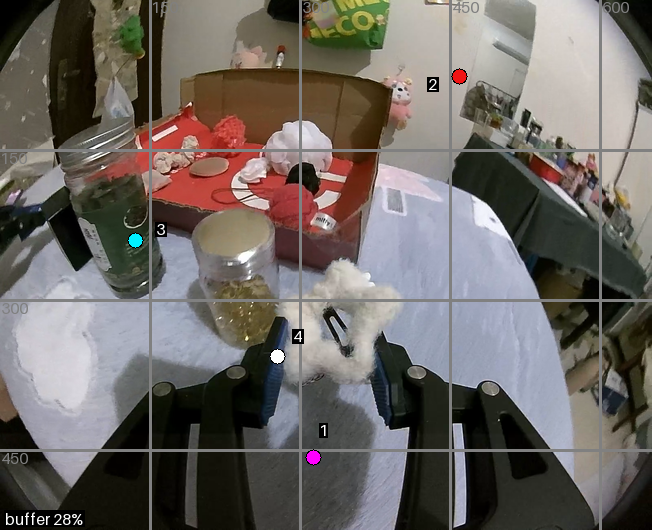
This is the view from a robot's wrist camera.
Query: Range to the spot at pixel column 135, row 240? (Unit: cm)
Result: 13.6
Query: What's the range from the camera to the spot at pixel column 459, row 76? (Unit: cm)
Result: 81.5
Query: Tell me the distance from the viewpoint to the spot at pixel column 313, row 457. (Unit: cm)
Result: 10.3
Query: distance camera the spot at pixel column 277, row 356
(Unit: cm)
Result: 8.9
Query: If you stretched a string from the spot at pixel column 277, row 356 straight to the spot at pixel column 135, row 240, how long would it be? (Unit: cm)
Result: 12.9
